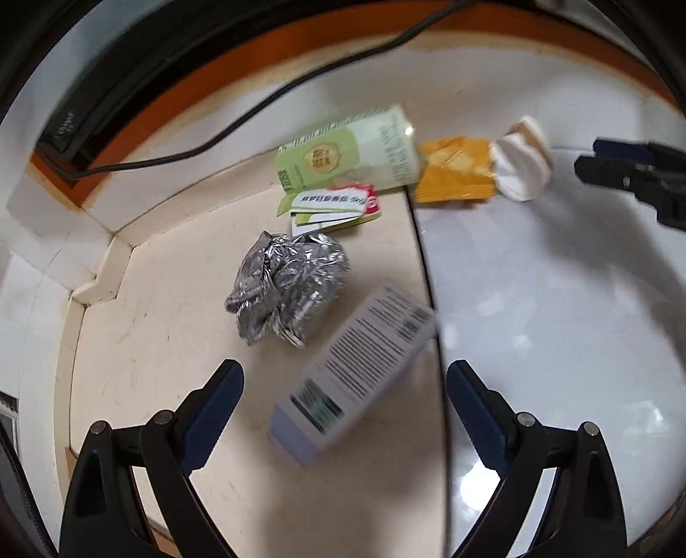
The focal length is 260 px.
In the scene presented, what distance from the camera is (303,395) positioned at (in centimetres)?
12.2

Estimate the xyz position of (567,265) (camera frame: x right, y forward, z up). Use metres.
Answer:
(0.164, 0.139, 0.018)

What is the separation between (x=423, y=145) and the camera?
0.626ft

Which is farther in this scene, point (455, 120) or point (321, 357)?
point (455, 120)

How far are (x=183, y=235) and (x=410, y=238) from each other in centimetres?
25.4

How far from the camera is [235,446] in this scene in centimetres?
15.0

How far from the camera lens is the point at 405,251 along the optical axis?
17.9 centimetres

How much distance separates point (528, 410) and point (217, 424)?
160mm

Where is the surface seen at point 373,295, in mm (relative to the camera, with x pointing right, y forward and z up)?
(16, 131, -3)

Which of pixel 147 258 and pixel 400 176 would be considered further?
pixel 147 258

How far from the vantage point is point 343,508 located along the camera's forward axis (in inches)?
4.59

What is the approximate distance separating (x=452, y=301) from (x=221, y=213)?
246 millimetres

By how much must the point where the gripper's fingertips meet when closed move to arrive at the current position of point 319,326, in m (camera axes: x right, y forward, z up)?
(-0.014, 0.042, 0.011)

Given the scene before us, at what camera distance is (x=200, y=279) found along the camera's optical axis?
0.23m

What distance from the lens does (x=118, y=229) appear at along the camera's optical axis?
0.28 metres

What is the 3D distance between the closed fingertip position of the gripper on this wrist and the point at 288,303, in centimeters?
5.0

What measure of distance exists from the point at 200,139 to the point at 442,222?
22.2 centimetres

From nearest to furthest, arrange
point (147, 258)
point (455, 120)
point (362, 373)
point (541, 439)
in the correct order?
point (541, 439)
point (362, 373)
point (455, 120)
point (147, 258)

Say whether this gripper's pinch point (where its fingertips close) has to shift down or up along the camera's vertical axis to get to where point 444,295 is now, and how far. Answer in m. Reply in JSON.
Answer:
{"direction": "up", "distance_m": 0.031}

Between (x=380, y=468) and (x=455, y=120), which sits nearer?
(x=380, y=468)

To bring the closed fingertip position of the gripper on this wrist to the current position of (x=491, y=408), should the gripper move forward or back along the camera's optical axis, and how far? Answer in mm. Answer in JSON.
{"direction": "back", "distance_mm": 57}

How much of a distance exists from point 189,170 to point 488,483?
35.5 cm

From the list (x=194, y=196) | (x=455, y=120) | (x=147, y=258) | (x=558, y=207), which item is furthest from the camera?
(x=147, y=258)

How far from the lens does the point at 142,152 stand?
182 millimetres

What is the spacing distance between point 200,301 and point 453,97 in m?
0.28

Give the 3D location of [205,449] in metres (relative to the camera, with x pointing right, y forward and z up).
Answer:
(-0.046, 0.068, -0.054)

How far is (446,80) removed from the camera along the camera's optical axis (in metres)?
0.15
